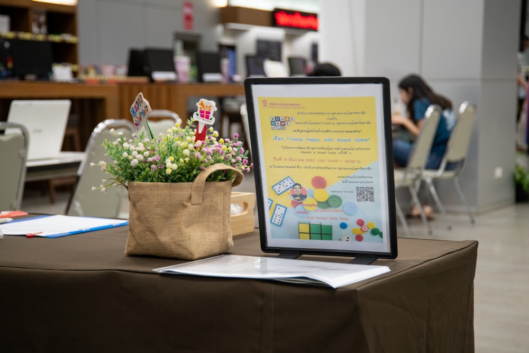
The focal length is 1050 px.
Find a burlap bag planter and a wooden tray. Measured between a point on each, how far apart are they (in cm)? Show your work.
Burlap bag planter: at (181, 217), depth: about 177.9 cm
Wooden tray: at (246, 215), depth: about 208.1 cm
Gap across the image: about 10.6 cm
Depth gap = 208.1 - 177.9 = 30.2 cm
Distance = sqrt(gap across the image^2 + depth gap^2) = sqrt(10.6^2 + 30.2^2) = 32.0 cm
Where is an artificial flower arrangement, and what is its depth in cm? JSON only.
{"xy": [173, 154], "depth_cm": 181.2}
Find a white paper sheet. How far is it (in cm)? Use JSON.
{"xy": [279, 269], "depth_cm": 170.0}
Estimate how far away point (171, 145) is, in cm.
182.8
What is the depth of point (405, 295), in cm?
169.6
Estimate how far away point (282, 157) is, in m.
1.829
